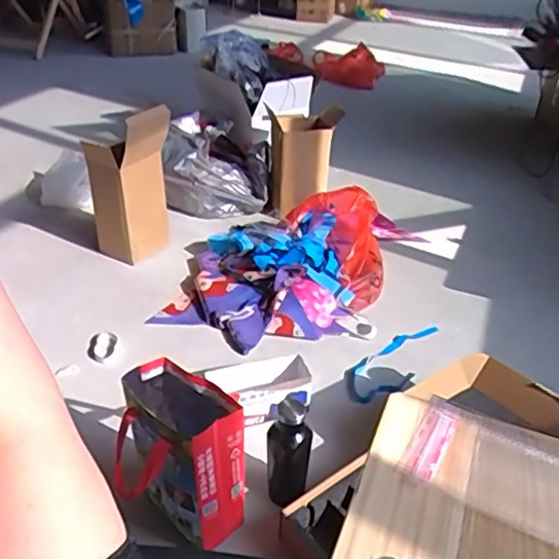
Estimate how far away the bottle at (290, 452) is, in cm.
104.8
